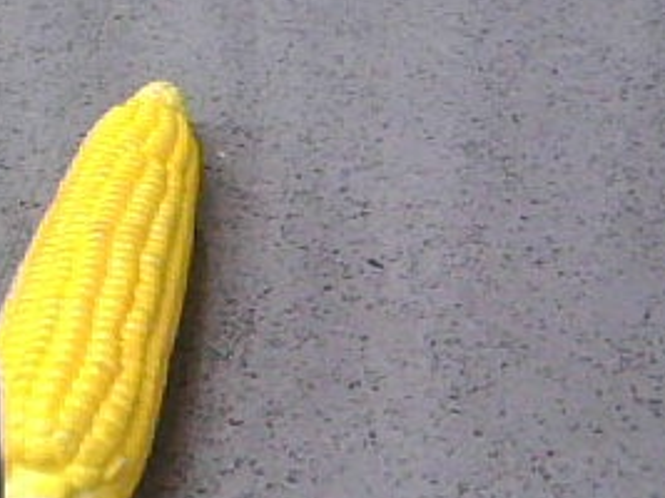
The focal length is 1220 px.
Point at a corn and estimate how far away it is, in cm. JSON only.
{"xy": [85, 324], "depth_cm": 32.5}
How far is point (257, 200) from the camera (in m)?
0.439
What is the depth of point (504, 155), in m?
0.460
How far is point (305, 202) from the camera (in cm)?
43.8
